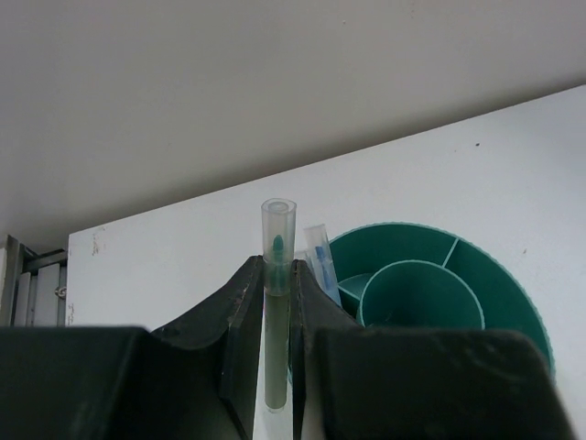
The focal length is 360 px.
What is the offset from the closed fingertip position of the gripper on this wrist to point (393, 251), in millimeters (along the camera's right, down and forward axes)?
(82, 2, 115)

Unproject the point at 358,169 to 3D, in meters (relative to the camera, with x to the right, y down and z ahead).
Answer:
(0.078, -0.063, 0.400)

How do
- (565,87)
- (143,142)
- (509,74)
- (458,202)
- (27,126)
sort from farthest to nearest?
(565,87) → (509,74) → (458,202) → (143,142) → (27,126)

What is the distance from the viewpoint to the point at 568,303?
0.30m

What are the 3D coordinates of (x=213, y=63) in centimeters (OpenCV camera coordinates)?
(-6.4, -13.7, 30.2)

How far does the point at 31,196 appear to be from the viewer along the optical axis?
0.35m

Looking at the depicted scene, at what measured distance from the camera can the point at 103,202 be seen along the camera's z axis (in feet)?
1.25

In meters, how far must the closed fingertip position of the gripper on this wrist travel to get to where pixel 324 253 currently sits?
0.07

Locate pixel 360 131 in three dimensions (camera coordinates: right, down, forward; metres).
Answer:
(0.084, -0.111, 0.423)

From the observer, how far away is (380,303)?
22.8cm

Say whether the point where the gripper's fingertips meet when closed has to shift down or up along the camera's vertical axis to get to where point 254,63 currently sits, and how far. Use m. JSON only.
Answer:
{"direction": "up", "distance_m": 0.159}

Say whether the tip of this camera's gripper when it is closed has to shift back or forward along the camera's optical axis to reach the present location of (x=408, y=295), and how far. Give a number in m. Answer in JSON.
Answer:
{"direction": "forward", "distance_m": 0.071}

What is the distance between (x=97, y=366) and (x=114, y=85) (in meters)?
0.31

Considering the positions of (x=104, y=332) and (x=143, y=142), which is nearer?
(x=104, y=332)

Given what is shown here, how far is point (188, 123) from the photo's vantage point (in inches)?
13.39

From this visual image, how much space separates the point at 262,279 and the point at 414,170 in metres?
0.31

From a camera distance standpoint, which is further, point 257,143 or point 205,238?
point 257,143

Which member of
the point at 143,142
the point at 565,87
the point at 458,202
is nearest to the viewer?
the point at 143,142

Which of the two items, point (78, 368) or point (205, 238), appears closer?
point (78, 368)

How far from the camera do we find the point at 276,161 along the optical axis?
0.42 meters

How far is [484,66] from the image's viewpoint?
0.40 metres

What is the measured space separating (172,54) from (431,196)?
0.28 metres

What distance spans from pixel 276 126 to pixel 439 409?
1.211ft

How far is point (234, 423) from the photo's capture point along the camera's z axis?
0.253 feet

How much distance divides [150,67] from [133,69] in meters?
0.01

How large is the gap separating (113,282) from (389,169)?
30.8cm

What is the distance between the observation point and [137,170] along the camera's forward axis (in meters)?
0.36
